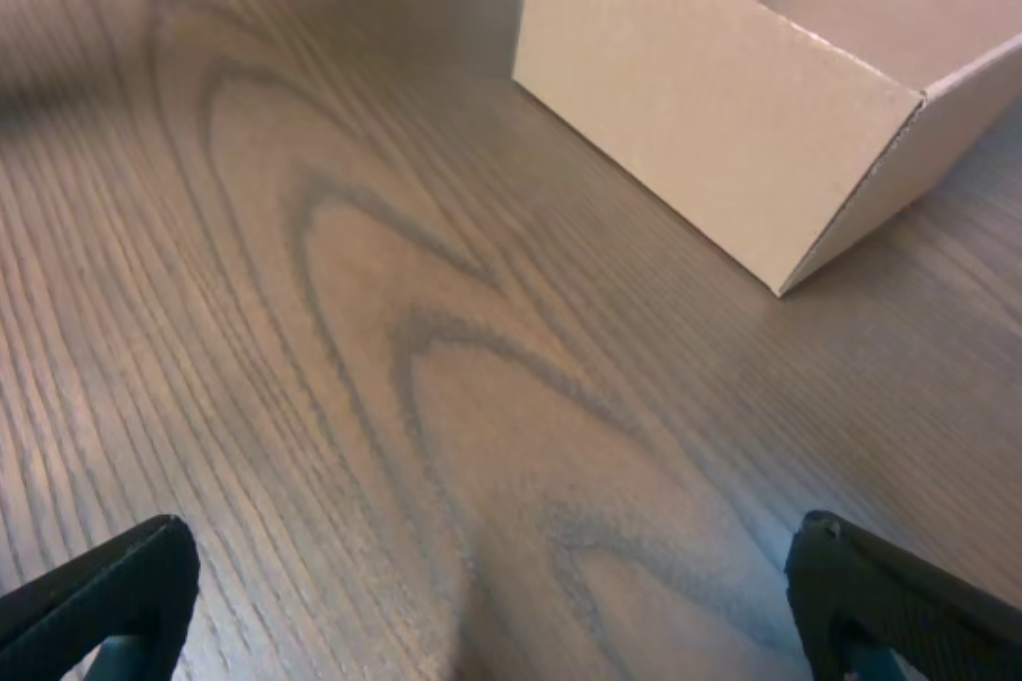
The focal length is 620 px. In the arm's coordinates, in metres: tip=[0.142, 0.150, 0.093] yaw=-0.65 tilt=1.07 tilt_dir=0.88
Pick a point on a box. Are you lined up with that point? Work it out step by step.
Box: pixel (786, 110)
Spot straight below the gripper: (460, 669)
Gap right in the image ≈ 0.113 m
Gap up in the image ≈ 0.174 m
Image right, in the arm's axes = (cos(yaw), sin(yaw)) = (cos(-0.65), sin(-0.65)) = (0.796, -0.605)
Image up, in the arm's axes = (-sin(yaw), cos(yaw)) = (0.605, 0.796)
Move = gap right × image right + gap up × image up = 0.113 × (0.796, -0.605) + 0.174 × (0.605, 0.796) = (0.195, 0.070) m
Goal = tip + move = (0.142, 0.150) + (0.195, 0.070) = (0.337, 0.220) m
Distance to move = √(0.195² + 0.070²) = 0.207 m
Lined up (within 0.02 m)? 0.207 ≥ 0.02, so no
